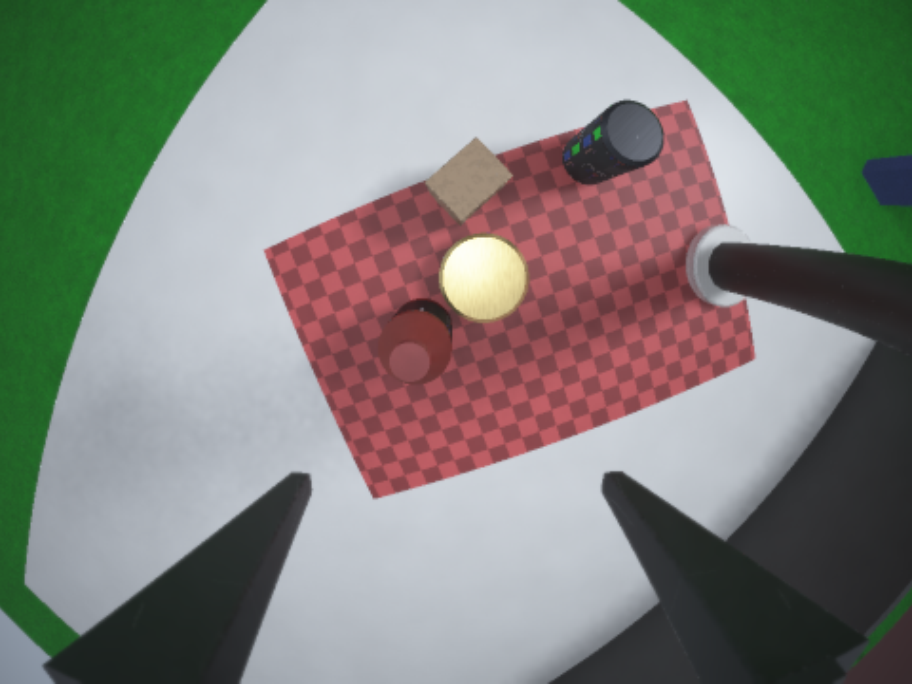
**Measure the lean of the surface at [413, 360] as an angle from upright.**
90 degrees

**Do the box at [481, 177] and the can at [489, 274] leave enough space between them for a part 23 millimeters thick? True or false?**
false

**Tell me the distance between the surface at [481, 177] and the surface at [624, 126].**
117 millimeters

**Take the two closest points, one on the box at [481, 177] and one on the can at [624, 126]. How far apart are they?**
70 millimeters

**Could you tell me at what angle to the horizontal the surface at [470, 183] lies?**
0 degrees

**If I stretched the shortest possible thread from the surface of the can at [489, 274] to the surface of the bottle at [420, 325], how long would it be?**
8 millimeters

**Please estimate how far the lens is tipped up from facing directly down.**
13 degrees

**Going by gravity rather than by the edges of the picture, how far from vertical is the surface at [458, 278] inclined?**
90 degrees

